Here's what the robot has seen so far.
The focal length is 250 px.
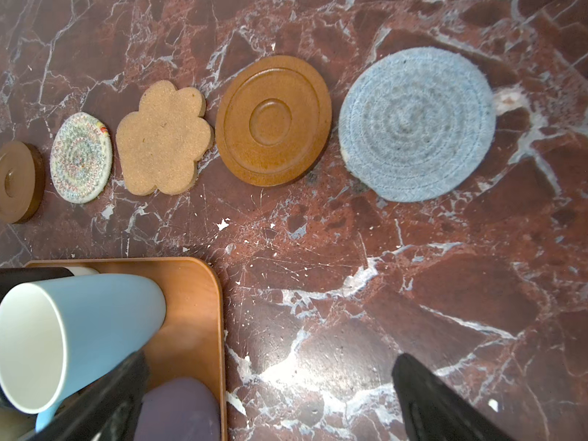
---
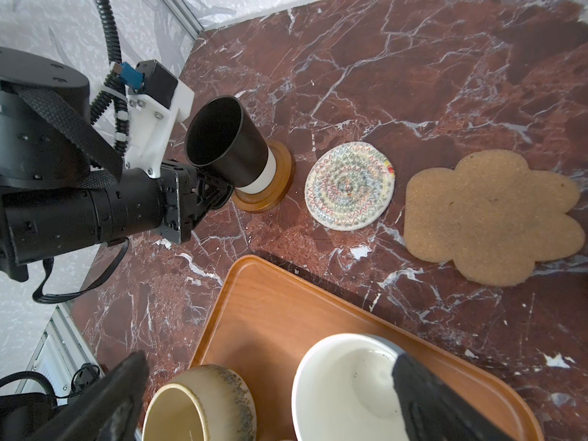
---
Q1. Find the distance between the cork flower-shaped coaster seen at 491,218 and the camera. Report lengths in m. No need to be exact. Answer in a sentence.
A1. It's roughly 0.24 m from the lens.

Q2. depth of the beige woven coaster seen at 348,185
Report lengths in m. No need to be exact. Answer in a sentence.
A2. The camera is 0.31 m from the beige woven coaster seen at 348,185.

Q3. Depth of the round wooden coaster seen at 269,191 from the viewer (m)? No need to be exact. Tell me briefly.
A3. About 0.35 m from the camera.

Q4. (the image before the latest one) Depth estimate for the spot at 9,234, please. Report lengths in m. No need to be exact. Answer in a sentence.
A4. It's 0.32 m away.

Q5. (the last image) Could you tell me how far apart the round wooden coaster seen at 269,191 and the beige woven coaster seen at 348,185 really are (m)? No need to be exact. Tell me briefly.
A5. About 0.11 m.

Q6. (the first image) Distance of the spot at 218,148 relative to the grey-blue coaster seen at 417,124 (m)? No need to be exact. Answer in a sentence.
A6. My estimate is 0.17 m.

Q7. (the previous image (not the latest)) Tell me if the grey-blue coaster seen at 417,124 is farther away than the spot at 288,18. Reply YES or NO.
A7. NO

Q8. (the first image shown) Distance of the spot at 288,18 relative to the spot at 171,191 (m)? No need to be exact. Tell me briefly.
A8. Estimated: 0.19 m.

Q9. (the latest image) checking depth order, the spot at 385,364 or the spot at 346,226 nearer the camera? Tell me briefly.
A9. The spot at 385,364, I think.

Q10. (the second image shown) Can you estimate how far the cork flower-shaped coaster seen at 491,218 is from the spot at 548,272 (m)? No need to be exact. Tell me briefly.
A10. About 0.05 m apart.

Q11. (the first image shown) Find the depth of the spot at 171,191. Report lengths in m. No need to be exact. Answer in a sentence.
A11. The camera is 0.25 m from the spot at 171,191.

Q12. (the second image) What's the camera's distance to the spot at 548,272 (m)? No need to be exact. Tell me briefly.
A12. Roughly 0.22 m.

